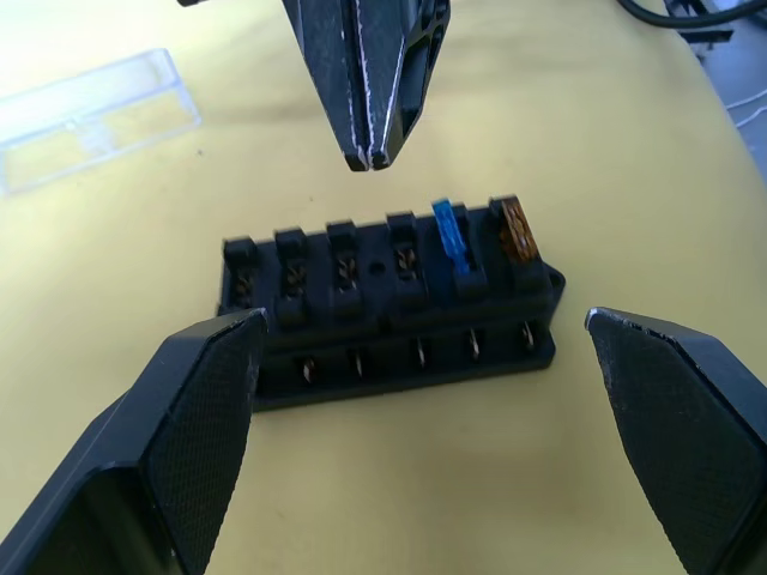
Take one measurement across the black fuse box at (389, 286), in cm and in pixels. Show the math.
Real span ≈ 4.8 cm
Endpoints: (380, 222), (405, 388)
Apparent span = √((405 - 380)² + (388 - 222)²) = 168 px
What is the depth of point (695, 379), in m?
0.067
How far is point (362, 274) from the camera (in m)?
0.132
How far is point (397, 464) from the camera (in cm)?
12.8
